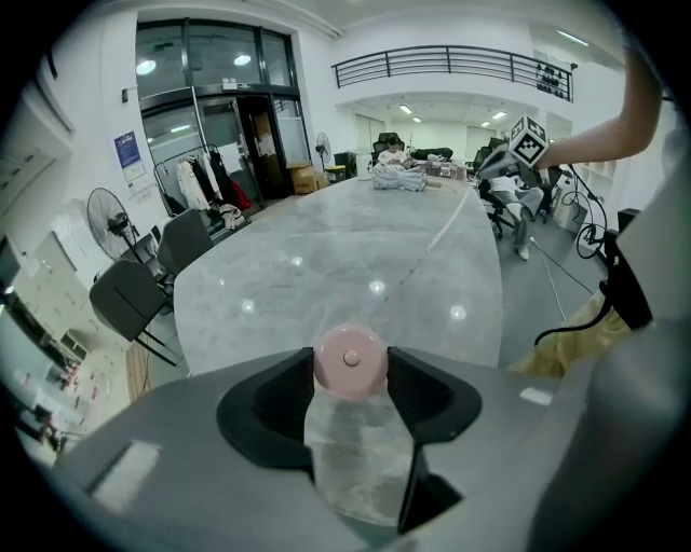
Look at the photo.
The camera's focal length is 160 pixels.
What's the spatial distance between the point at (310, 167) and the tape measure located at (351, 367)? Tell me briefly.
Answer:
The distance is about 4038 millimetres.
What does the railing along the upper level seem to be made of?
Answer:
Dark painted metal
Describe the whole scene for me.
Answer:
A wide-angle view looks down a long, pale grey table in a bright white room, with a black gripper holding a round pink object in the foreground. Chairs, a standing fan and a rack of clothes are on the left near glass doors, while people sit toward the far end. On the right an arm reaches in near a cube with black and white marker patterns, and a railing runs along an upper level.
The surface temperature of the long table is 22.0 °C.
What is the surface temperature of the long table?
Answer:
The long table's surface temperature is 22.0 °C.
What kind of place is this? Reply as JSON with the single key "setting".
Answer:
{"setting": "indoor office or workshop"}
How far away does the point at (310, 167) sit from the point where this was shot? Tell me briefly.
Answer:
Looks like 3245 millimetres.
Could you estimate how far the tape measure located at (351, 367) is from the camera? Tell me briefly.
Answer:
About 89 millimetres from the camera.
